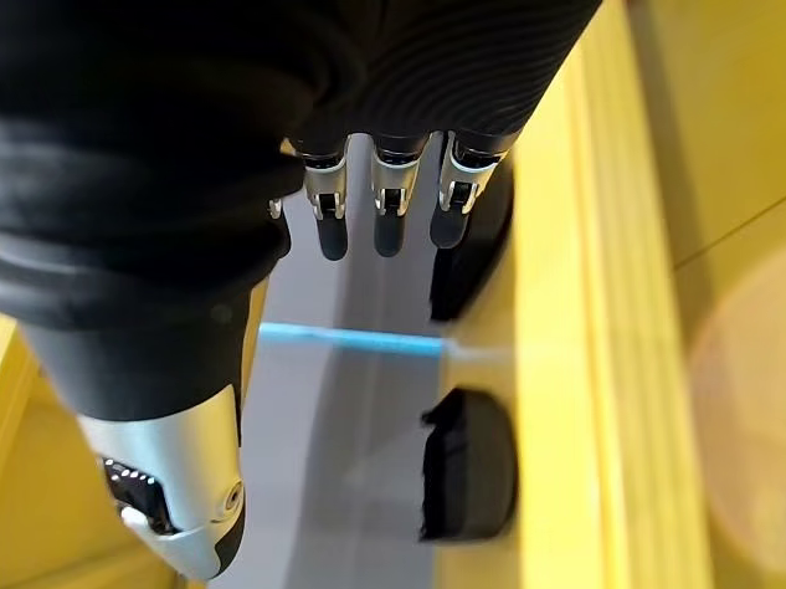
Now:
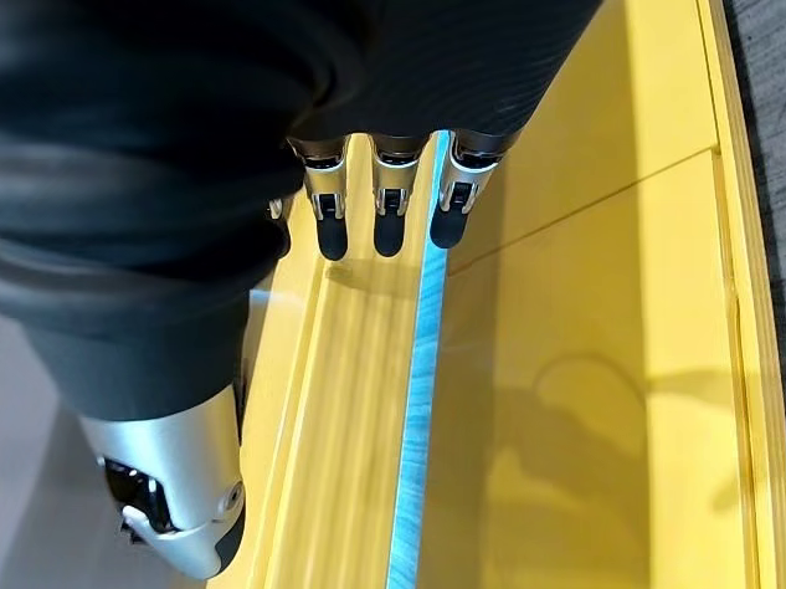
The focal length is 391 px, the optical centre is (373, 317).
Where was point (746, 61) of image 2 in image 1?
out of view
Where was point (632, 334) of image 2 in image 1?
out of view
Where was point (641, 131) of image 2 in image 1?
out of view
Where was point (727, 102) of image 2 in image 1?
out of view
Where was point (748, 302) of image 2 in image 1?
out of view
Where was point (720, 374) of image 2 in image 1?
out of view
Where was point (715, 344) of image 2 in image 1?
out of view
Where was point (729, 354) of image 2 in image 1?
out of view
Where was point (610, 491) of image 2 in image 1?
out of view
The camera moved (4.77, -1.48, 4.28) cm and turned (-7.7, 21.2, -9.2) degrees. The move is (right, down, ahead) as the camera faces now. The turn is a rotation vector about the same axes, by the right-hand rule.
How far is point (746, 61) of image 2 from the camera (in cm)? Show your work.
In image 1: out of view, so can't triangulate
Depth by eye ≈ 39.5 cm
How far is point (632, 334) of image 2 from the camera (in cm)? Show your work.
In image 1: out of view, so can't triangulate
Depth by eye ≈ 29.6 cm
